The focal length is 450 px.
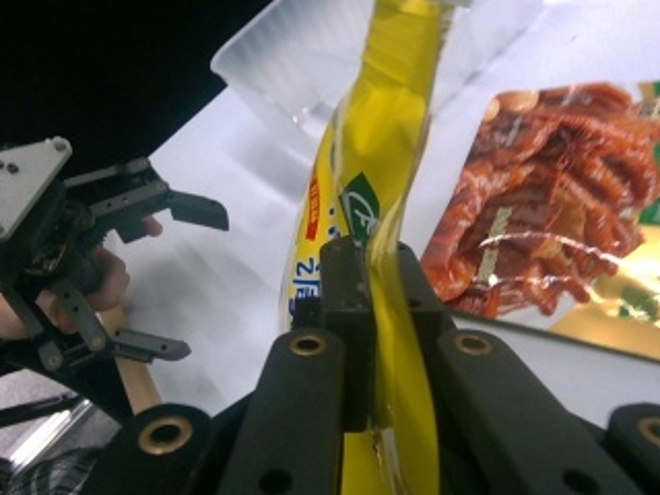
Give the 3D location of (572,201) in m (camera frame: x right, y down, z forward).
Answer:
(0.120, -0.023, 0.224)

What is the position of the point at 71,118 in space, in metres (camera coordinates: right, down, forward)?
(-0.661, -0.329, 1.127)

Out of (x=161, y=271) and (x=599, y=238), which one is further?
(x=161, y=271)

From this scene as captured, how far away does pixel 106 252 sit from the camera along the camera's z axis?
0.318m

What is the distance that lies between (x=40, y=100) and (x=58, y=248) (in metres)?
1.043

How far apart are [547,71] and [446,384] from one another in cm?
30.4

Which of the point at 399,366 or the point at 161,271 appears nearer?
the point at 399,366

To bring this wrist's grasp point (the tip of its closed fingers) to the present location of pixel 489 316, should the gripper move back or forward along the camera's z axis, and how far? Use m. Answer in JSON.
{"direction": "forward", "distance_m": 0.104}

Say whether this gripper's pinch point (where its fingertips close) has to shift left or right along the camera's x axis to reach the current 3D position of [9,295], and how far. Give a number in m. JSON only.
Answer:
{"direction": "left", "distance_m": 0.186}

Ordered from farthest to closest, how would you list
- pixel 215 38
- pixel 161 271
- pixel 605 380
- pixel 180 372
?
pixel 215 38, pixel 161 271, pixel 180 372, pixel 605 380

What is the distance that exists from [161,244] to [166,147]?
6.81 inches

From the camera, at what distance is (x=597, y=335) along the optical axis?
0.191 meters

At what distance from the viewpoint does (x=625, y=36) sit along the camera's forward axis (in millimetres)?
290

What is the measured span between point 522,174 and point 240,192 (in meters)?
0.234

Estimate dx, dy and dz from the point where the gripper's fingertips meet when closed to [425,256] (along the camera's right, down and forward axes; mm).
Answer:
(48, -1, 146)

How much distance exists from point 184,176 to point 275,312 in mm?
234

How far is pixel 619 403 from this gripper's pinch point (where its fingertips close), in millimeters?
140

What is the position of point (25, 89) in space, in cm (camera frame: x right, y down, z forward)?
(-72.2, -37.5, 104.5)

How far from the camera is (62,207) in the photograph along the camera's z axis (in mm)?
266

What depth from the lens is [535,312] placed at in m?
0.207

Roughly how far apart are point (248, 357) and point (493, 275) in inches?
6.06

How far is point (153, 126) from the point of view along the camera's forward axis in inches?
49.58

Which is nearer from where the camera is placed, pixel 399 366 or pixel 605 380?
pixel 399 366

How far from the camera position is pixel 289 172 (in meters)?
0.374

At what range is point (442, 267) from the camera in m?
0.245

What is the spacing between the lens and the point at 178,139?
0.520 meters

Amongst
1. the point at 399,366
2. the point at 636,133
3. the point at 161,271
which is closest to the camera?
the point at 399,366
